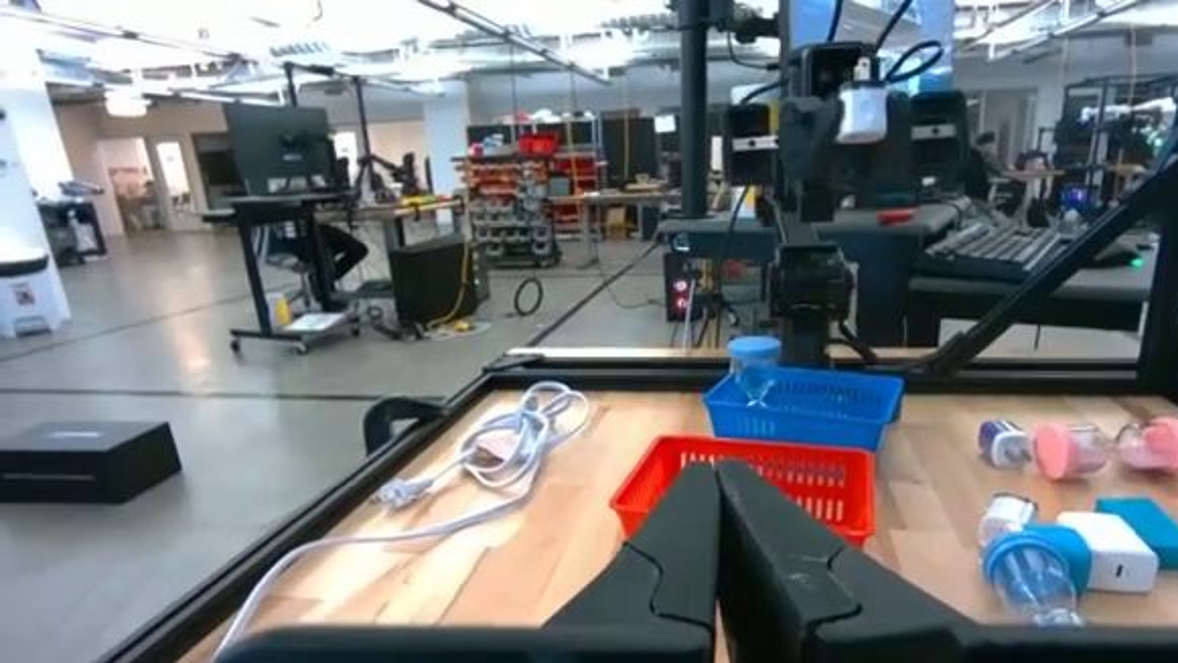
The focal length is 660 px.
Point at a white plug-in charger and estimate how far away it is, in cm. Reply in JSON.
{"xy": [1124, 560], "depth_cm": 37.0}
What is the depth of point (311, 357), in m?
3.845
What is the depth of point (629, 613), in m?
0.059
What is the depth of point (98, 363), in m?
3.849
